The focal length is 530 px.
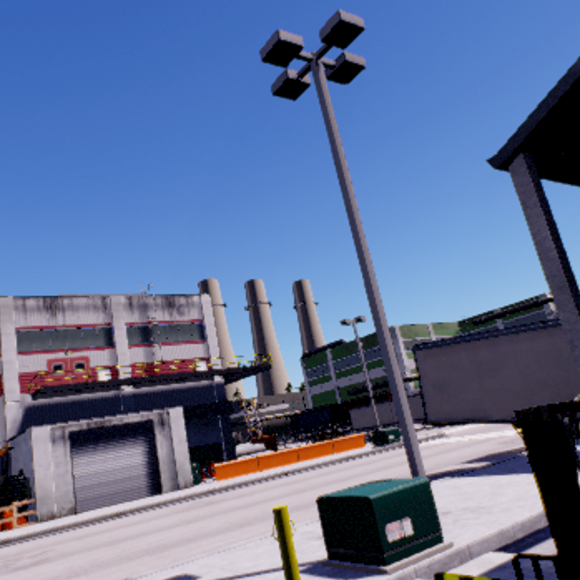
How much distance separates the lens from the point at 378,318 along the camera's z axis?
33.0ft

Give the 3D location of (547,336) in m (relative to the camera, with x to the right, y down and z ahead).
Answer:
(7.32, 1.36, 15.82)

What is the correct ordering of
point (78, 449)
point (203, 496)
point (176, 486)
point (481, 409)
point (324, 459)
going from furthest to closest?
1. point (324, 459)
2. point (176, 486)
3. point (78, 449)
4. point (203, 496)
5. point (481, 409)

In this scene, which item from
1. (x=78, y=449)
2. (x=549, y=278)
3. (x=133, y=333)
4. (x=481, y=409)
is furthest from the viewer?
(x=133, y=333)

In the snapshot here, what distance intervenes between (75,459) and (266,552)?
22.2 metres

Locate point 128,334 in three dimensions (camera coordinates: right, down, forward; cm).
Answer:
(-1288, 361, 4122)

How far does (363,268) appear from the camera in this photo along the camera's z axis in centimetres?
1037

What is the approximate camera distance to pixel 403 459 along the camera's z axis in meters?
28.0

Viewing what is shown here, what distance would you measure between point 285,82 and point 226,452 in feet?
117

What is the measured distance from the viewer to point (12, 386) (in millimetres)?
34811

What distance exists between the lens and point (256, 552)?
10.6 m

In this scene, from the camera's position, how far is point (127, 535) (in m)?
18.2

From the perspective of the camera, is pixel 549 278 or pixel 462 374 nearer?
pixel 549 278

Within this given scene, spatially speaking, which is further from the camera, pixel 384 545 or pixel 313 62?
pixel 313 62

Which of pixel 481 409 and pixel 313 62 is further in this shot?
pixel 481 409

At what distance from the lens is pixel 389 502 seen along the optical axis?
8.19 metres

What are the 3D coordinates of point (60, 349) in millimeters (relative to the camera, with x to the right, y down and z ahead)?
(-16828, 4421, 37644)

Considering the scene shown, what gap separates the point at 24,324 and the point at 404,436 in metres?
34.3

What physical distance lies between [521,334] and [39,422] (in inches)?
1243

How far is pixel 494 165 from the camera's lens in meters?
7.94

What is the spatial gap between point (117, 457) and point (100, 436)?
5.24 ft

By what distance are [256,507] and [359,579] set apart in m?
12.6

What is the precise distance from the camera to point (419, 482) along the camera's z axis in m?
8.70
